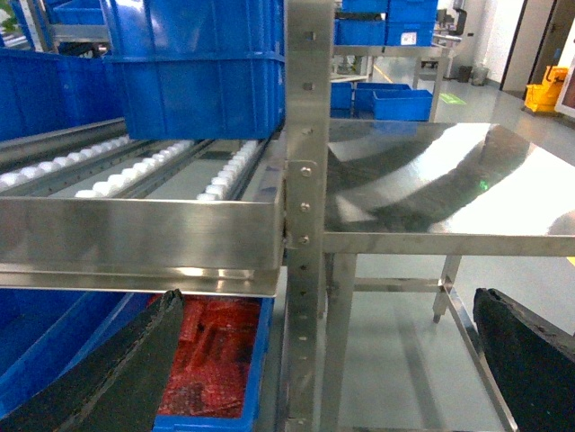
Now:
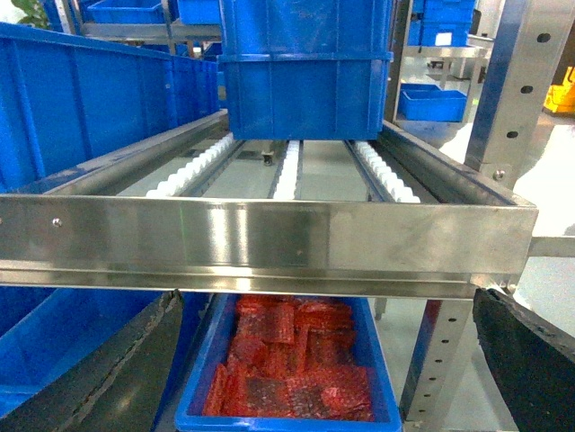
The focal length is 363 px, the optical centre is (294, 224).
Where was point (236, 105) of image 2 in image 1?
[127, 106]
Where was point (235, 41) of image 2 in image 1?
[119, 42]
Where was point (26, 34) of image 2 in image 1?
out of view
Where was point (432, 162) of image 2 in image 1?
[270, 160]
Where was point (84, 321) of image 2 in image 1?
out of view
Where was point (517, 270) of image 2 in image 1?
[264, 265]
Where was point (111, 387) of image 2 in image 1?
on the gripper
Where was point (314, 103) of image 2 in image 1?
[202, 103]
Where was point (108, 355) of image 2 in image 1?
on the gripper
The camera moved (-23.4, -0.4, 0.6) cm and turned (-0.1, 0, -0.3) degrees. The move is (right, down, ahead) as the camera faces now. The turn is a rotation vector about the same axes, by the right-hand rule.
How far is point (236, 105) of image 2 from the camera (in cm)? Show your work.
In image 1: (127, 106)
Lens distortion: small
Without the rotation = (127, 106) rotated by (0.1, 0, 0.3) degrees = (128, 104)
Parallax in x = 128 - 236 = -108 px
Pixels from centre = 128 - 294 = -166 px
Depth = (focal length · move right - pixels from centre · move ahead) / parallax = (363 · (-23.4) - (-166) · 0.6) / (-108) = (-8494.2 - (-99.6)) / (-108) = -8394.6 / (-108) = 77.7 cm
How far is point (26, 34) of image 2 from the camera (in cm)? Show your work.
In image 1: out of view, so can't triangulate
Depth ≈ 36.8 cm
